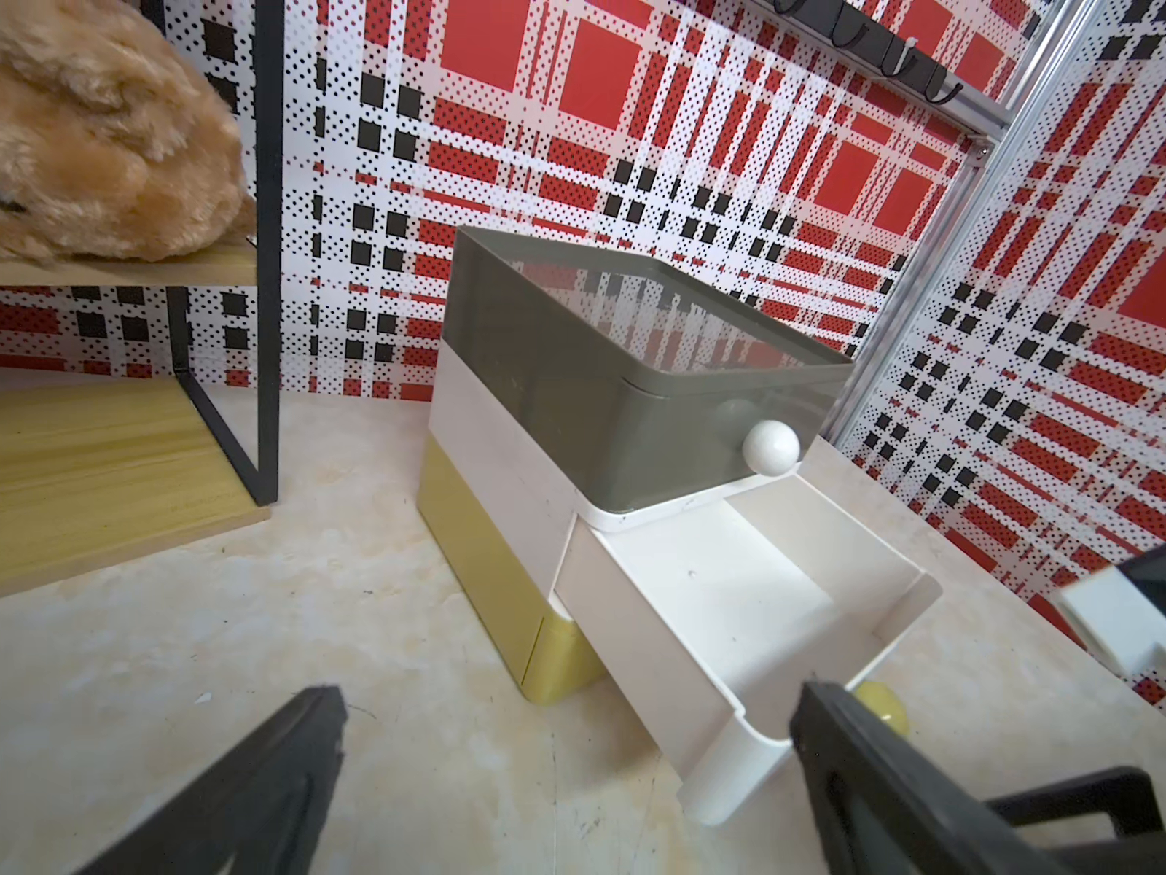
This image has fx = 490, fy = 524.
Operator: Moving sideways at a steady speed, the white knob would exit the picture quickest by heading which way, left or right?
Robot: right
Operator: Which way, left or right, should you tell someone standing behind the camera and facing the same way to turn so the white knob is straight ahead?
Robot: right
